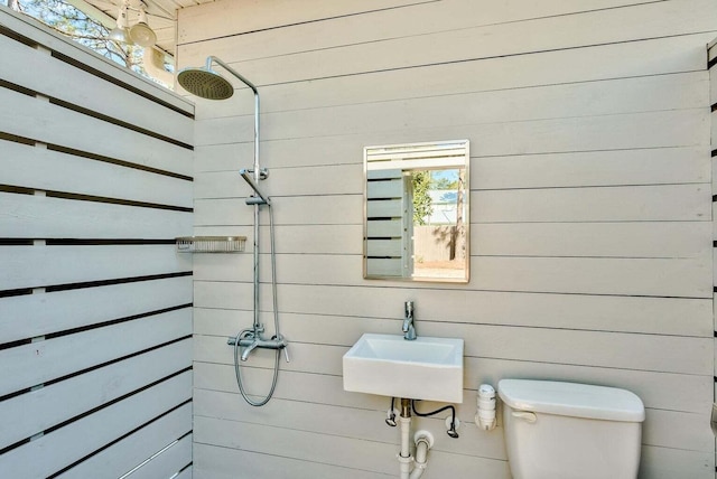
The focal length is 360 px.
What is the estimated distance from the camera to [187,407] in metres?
1.83

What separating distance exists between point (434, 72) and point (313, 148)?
2.06 feet

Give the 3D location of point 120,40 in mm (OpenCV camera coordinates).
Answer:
(-1205, -1006, 1836)

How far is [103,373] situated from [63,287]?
15.0 inches

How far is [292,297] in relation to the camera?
172cm

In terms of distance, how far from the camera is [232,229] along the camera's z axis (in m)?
1.81

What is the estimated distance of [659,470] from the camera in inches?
52.8

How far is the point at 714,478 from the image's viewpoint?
1.30 meters

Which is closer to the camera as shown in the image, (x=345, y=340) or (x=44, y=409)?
(x=44, y=409)

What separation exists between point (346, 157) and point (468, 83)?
60cm

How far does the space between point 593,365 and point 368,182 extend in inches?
45.5

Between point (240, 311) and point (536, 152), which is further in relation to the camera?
point (240, 311)

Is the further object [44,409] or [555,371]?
[555,371]

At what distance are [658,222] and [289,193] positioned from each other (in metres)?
1.49

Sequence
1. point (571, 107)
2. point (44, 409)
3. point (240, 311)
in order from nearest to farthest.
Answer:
1. point (44, 409)
2. point (571, 107)
3. point (240, 311)

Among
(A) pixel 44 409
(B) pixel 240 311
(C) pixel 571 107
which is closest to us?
(A) pixel 44 409

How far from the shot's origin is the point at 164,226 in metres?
1.70

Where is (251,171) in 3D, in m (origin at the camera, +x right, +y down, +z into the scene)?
(-0.52, -0.33, 1.76)

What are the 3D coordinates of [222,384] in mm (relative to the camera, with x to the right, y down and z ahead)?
(-682, 726, 1816)

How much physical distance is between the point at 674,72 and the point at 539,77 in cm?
46

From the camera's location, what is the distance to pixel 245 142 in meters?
1.80

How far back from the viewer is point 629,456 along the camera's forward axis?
119cm

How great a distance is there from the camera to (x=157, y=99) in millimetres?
1657
